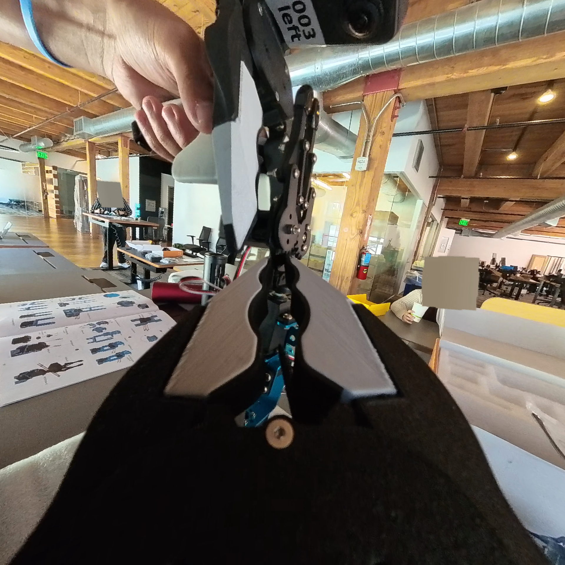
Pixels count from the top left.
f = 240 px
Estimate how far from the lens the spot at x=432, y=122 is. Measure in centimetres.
Around 414.2 cm.
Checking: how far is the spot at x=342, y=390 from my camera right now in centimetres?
Roughly 6.4 cm.
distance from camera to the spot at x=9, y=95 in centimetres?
436.6 cm or so.
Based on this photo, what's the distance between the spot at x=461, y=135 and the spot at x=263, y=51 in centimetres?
Looks like 610.9 cm.
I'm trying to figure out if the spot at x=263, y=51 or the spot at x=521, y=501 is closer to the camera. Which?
The spot at x=263, y=51.
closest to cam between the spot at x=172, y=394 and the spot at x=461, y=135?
The spot at x=172, y=394, I think.
